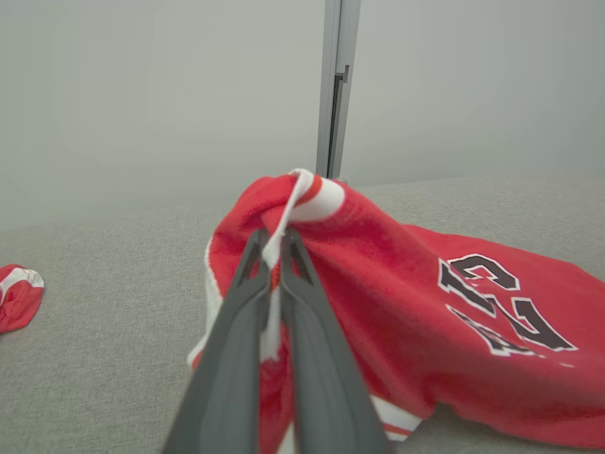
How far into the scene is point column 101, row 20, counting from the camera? About 49.4 centimeters.
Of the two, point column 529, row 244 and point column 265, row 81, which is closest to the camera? Point column 529, row 244 is closest.
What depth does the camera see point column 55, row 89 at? 53.3 centimeters from the camera.
